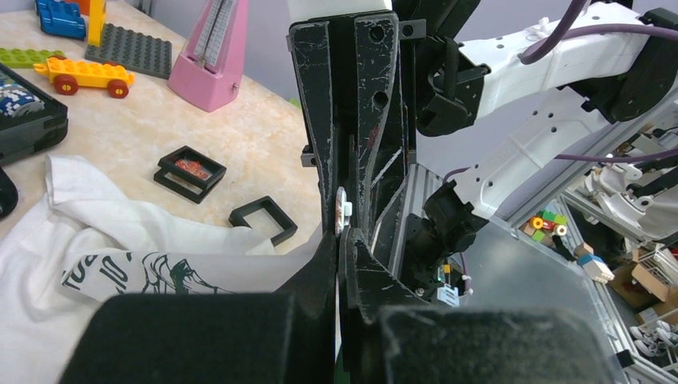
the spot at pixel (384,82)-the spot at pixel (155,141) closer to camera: The spot at pixel (384,82)
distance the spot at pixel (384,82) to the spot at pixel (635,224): 150 centimeters
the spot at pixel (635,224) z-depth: 125 centimeters
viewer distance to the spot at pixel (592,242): 136 centimeters
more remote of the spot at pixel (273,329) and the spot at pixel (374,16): The spot at pixel (374,16)
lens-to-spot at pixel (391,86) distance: 18 centimeters
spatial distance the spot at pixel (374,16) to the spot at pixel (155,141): 45 centimeters
